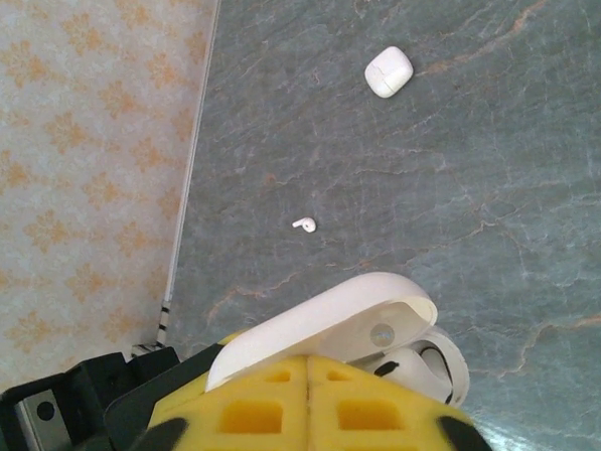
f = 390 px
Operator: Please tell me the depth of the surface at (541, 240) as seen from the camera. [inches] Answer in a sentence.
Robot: The surface at (541, 240) appears at a camera distance of 12.2 in.
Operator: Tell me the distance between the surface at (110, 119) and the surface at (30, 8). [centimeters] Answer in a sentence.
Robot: The real-world distance between the surface at (110, 119) and the surface at (30, 8) is approximately 16.1 cm.
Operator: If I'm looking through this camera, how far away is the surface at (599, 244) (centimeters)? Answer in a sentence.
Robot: The camera sees the surface at (599, 244) at a depth of 28.7 cm.
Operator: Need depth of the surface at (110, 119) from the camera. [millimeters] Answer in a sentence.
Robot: In camera coordinates, the surface at (110, 119) has a depth of 608 mm.
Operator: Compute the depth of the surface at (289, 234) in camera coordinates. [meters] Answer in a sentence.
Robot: In camera coordinates, the surface at (289, 234) has a depth of 0.481 m.
